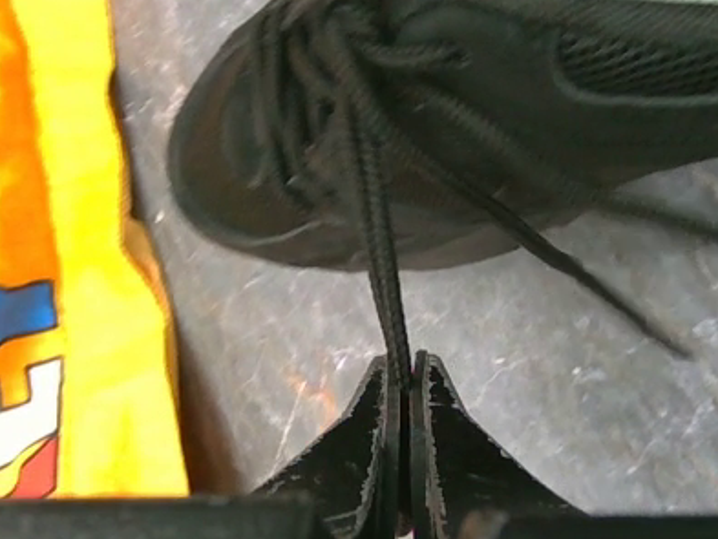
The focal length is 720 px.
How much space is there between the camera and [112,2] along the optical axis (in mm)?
356

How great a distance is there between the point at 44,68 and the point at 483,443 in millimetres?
334

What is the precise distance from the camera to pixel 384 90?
0.396 ft

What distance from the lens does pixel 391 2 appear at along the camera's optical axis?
0.364 ft

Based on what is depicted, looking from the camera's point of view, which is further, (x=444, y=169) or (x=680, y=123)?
(x=444, y=169)

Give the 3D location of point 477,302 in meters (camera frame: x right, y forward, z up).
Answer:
(0.040, 0.238, -0.011)

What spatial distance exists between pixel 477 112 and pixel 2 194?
0.291 metres

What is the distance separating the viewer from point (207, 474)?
14.25 inches

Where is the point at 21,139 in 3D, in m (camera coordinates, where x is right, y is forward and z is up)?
(-0.159, 0.353, 0.061)

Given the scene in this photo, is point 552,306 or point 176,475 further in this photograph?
point 176,475

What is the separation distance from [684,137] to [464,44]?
3.7cm

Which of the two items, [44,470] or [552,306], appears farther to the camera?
[44,470]

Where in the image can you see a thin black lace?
(368, 207)

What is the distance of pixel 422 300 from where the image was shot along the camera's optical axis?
0.253 meters

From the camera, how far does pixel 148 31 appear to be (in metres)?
0.340

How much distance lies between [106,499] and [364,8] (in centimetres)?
9.4

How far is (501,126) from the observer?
0.118 m

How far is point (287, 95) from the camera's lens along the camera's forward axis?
0.551 feet
